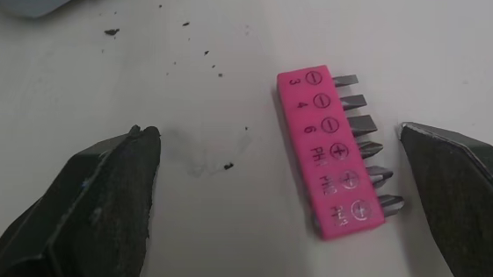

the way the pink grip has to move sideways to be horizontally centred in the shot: left.
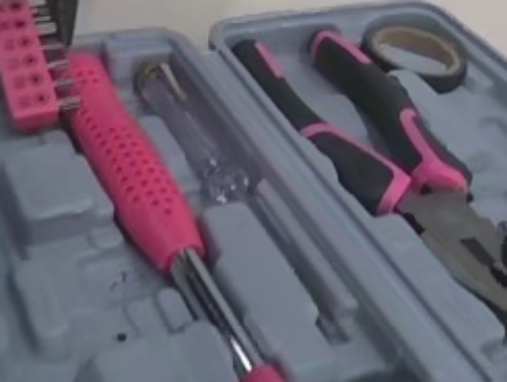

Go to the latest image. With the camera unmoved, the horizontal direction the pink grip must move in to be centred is right.
